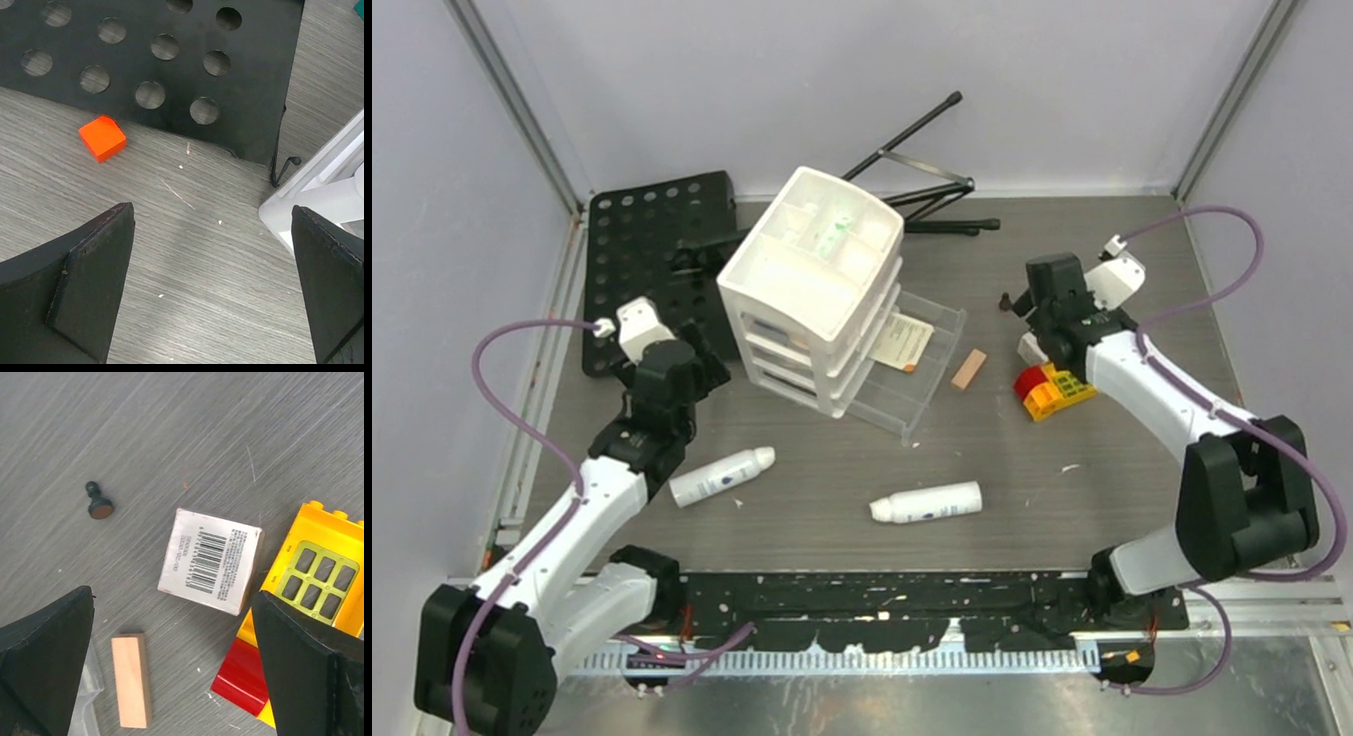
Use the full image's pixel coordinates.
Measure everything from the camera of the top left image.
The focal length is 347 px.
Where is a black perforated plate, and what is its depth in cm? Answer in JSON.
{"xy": [118, 52], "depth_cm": 26.8}
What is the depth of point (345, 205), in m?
0.187
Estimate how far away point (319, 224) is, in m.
0.115
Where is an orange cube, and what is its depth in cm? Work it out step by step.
Location: (102, 137)
Edge pixels: (87, 148), (118, 127)
Span in the image = sqrt((118 - 87)^2 + (148 - 127)^2) = 37 px
Actual span ≈ 2.7 cm
Distance = focal length * actual span / span in the image = 347 * 2.7 / 37 = 25.3 cm
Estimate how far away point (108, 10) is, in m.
0.273
